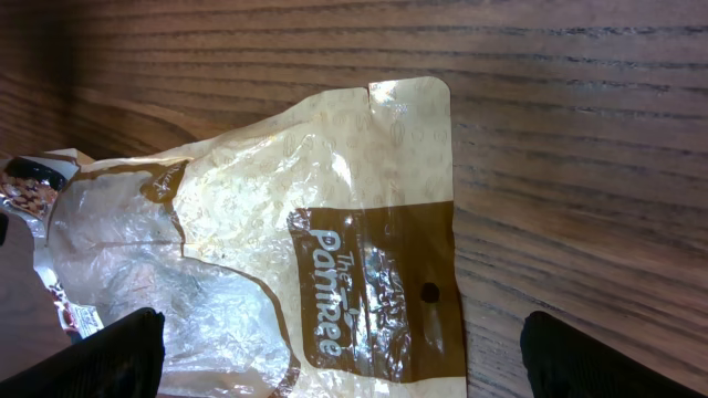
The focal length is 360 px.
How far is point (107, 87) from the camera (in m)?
0.188
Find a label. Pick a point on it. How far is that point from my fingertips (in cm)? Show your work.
Where the fingertips would meet: at (350, 329), depth ~ 9.5 cm
Label: at (379, 299), depth ~ 13.6 cm
Forward = object depth - fingertip depth = 13.6 - 9.5 = 4.1 cm
Right of the fingertips ~ 1.1 cm
Down from the fingertips ~ 0.4 cm
Total distance = sqrt(forward**2 + right**2 + down**2) = sqrt(4.1**2 + 1.1**2 + 0.4**2) = 4.3 cm
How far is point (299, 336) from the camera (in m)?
0.153
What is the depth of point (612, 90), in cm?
10.6
